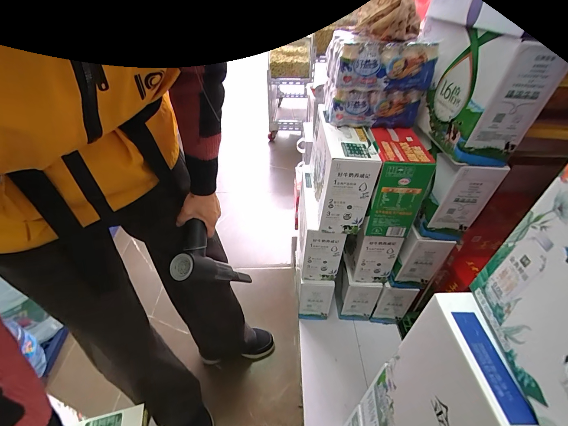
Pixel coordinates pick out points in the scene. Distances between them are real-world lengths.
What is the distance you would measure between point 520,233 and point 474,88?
378 mm

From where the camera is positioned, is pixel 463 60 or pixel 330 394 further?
pixel 330 394

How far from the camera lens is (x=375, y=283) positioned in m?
0.810

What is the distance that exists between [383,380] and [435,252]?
39.5cm

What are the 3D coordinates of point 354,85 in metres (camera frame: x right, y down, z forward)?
(0.151, -0.271, 0.572)

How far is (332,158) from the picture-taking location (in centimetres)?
56.1

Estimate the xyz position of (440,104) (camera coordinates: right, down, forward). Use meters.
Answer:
(0.332, -0.230, 0.569)

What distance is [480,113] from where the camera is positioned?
0.472 m

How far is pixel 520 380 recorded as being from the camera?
0.213 m

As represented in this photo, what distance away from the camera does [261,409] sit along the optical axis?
0.823m

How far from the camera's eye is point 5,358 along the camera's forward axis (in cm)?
26.7

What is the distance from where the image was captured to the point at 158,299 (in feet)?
3.490

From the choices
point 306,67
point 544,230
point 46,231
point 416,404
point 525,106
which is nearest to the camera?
point 544,230

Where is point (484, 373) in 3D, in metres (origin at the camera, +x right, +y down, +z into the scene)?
(0.168, 0.134, 0.225)

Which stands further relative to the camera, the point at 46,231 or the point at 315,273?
the point at 315,273

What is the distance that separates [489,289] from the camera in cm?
25.5

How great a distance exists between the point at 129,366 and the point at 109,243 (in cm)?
24.4

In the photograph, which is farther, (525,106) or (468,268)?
(468,268)

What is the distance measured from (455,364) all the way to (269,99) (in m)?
1.878

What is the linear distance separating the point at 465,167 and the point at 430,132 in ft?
0.407

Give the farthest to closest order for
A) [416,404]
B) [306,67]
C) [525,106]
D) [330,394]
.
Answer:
[306,67]
[330,394]
[525,106]
[416,404]

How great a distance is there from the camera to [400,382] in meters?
0.355

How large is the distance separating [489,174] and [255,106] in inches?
64.59
